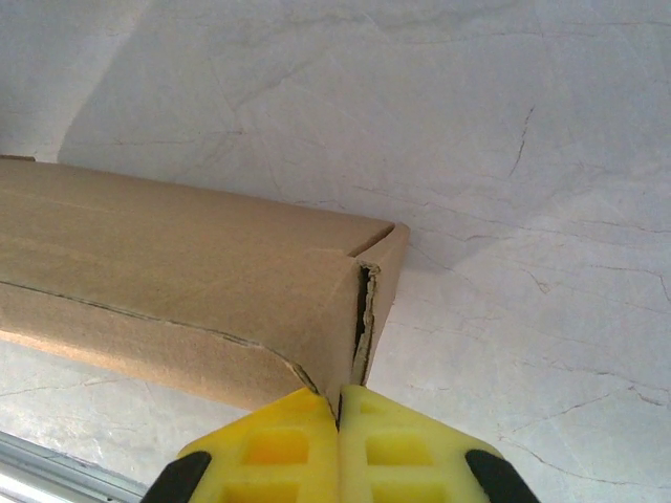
Prompt: Could you check which is nearer to the camera, pixel [402, 440] or pixel [45, 451]?
A) pixel [402, 440]
B) pixel [45, 451]
Response: A

Prompt: What distance separates pixel [402, 440] from pixel [45, 451]?
A) 11.0 cm
B) 38.3 cm
C) 20.5 cm
D) 71.6 cm
Response: B

Prompt: Find the depth of pixel [550, 355].
A) 12.8 cm
B) 25.7 cm
Response: B

Prompt: Estimate, in the real 3D scene, the distance from pixel [445, 225] to pixel [232, 440].
A) 10.4 cm
B) 22.0 cm
Response: B

